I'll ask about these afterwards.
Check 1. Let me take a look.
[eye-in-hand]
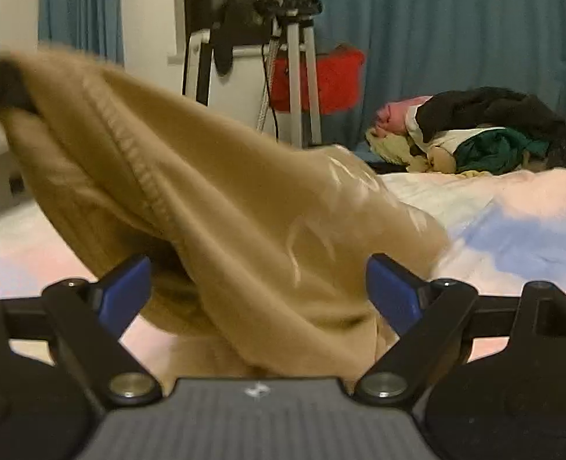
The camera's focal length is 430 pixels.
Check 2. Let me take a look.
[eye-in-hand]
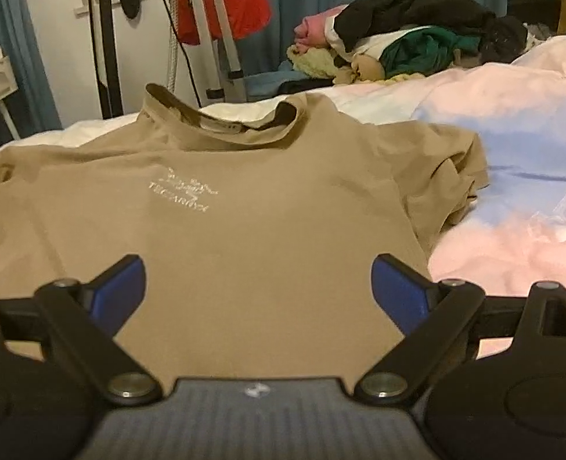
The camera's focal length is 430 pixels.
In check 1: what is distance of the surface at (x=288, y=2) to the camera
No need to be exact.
~1.2 m
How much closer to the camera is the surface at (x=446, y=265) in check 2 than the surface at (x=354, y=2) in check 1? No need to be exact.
1.1 m
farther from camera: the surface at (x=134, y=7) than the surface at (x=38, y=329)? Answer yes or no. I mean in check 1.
Yes
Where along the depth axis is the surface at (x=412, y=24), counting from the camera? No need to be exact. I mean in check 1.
~1.5 m
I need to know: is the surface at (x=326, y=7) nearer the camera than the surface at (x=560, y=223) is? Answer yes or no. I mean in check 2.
No
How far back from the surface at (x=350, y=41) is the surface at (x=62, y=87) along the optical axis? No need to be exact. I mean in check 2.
~0.6 m
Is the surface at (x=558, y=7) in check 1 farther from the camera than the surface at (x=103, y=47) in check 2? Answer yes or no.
Yes
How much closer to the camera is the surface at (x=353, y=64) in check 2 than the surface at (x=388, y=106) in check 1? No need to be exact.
0.3 m
